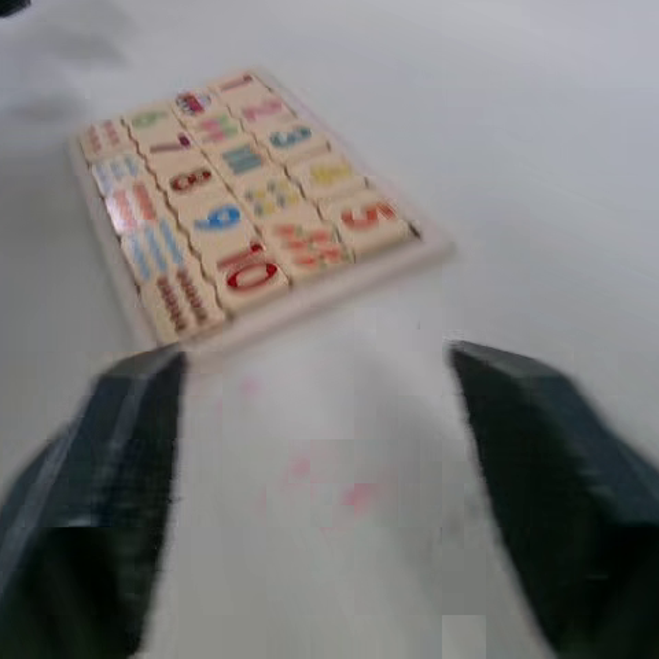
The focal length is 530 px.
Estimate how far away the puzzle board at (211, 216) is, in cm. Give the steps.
Actual size ≈ 12.6 cm
Edge pixels: (106, 258), (358, 159)
Apparent size = √((358 - 106)² + (258 - 159)²) = 271 px
Depth = focal length × actual size / apparent size = 530 × 12.6 / 271 = 24.6 cm
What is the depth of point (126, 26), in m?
0.41
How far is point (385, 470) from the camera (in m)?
0.16
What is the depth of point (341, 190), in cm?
23.7
